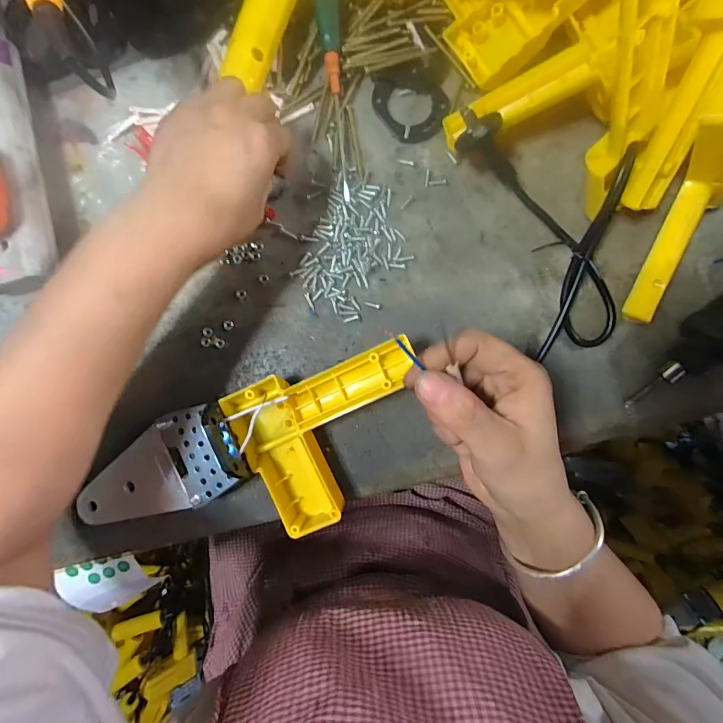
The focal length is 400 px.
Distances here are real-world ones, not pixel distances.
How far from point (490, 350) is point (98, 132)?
1.114ft

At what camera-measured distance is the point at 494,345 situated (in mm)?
202

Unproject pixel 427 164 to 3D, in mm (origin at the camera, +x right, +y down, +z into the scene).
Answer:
(52, -154, 310)

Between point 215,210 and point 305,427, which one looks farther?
point 305,427

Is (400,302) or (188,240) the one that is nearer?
(188,240)

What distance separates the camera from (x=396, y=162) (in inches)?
12.22

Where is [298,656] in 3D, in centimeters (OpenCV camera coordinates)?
(-3.9, 18.0, 24.1)

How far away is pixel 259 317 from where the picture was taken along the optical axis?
1.031 ft

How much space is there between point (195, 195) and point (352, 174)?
0.445 feet

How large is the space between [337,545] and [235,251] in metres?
0.32

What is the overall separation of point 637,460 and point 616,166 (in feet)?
2.87

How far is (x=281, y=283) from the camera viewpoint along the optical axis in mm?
312

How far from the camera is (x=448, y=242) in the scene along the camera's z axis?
0.31 m

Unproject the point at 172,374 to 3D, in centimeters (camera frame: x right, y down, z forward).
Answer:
(-14.9, 1.0, 31.1)

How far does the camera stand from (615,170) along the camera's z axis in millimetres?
258

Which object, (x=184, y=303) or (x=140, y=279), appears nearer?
(x=140, y=279)

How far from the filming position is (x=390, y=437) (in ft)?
1.04

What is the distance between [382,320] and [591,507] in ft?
0.65

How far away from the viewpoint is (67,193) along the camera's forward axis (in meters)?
0.31

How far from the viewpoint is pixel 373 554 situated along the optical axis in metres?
0.41

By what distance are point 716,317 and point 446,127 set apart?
0.783ft
